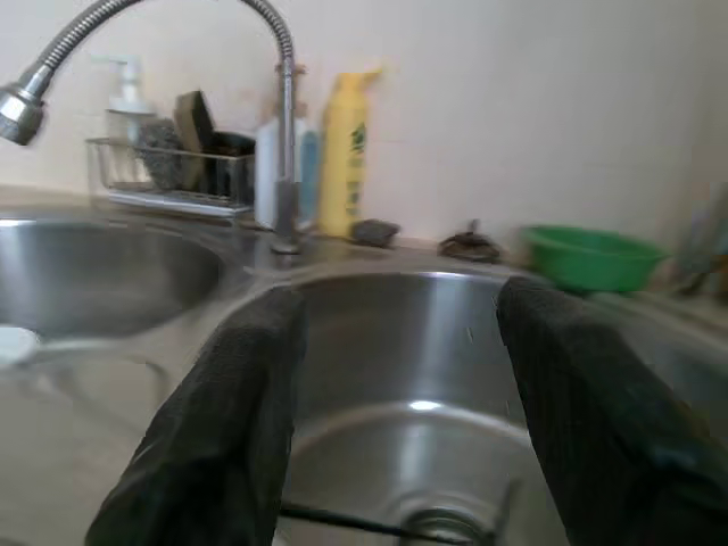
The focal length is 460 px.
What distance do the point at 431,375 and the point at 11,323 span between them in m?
0.465

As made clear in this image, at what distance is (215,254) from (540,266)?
333mm

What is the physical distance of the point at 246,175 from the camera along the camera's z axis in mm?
538

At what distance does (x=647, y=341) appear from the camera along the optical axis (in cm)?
37.6

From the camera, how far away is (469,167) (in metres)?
0.533

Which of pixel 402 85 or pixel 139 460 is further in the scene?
pixel 402 85

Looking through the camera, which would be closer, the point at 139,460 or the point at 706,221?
the point at 139,460

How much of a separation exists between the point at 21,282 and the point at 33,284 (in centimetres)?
1.2

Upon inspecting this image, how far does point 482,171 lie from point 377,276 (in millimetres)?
188

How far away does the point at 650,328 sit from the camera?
38.5cm

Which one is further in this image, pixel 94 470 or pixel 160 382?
pixel 160 382

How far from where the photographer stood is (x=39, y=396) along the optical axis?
229mm

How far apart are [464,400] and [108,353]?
0.331 meters

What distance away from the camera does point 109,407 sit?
22.5 centimetres

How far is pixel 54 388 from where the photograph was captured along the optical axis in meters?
0.236

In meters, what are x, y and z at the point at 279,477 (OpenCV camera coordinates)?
(-0.013, 0.032, 0.071)

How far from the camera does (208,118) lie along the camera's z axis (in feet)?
1.736

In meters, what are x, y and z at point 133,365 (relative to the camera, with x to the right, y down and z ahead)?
(-0.133, 0.055, 0.264)

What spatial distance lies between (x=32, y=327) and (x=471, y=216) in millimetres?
518

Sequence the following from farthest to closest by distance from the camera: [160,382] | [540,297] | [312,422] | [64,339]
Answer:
1. [64,339]
2. [312,422]
3. [160,382]
4. [540,297]

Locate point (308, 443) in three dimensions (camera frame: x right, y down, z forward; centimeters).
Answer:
(-5.1, 15.9, 42.1)

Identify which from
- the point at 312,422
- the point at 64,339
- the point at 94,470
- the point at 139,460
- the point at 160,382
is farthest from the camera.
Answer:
the point at 64,339

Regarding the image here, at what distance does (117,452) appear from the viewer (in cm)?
19.6
